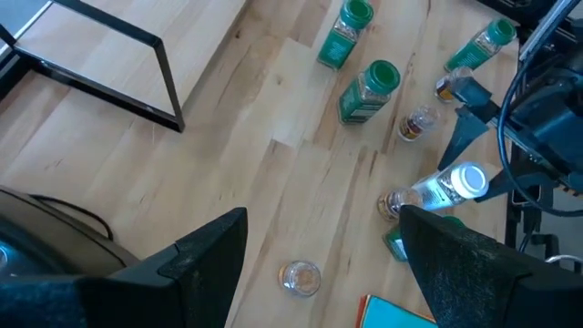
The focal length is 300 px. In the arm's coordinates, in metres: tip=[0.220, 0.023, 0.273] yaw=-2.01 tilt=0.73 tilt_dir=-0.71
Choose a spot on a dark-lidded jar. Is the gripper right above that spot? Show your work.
Dark-lidded jar: pixel (347, 28)
Where the gripper would land: (249, 258)
Offset right in the image ≈ 0.111 m
Offset up in the image ≈ 0.300 m
Image right, in the arm's axes = (cos(yaw), sin(yaw)) = (cos(-2.01), sin(-2.01)) = (-0.425, -0.905)
Image up, in the arm's axes = (-sin(yaw), cos(yaw)) = (0.905, -0.425)
Move = offset right × image right + offset up × image up = 0.111 × (-0.425, -0.905) + 0.300 × (0.905, -0.425) = (0.224, -0.228) m
New position = tip + move = (0.220, 0.023) + (0.224, -0.228) = (0.444, -0.205) m
Distance to move = √(0.224² + (-0.228)²) = 0.320 m
Lined up (within 0.02 m)? 0.320 ≥ 0.02, so no
